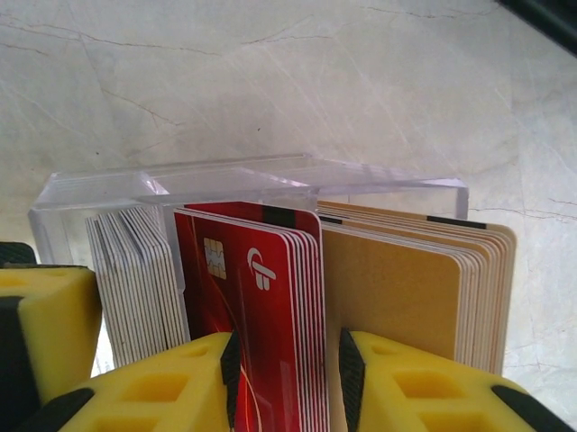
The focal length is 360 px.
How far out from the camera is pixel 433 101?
0.136 metres

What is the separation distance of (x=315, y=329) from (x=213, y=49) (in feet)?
0.320

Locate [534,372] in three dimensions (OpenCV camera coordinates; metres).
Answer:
(0.127, 0.079, 0.178)

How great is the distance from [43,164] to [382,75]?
0.126 m

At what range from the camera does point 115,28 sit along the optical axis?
0.115m

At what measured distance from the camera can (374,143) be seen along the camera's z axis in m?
0.137

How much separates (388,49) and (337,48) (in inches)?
0.75

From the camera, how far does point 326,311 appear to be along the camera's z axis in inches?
3.52

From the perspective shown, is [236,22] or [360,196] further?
[360,196]

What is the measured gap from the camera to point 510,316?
0.548ft

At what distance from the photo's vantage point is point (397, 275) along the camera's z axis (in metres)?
0.075

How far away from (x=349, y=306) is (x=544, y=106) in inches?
4.96

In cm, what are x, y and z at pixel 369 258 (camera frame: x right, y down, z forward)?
(1.9, 0.9, 7.8)

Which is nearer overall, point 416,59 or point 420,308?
point 420,308

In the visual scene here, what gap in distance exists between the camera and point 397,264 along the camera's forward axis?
0.074m

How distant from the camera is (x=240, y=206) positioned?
9.9cm

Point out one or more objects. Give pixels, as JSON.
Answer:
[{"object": "clear plastic case", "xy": [90, 193]}]

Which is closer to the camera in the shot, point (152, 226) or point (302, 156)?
point (152, 226)
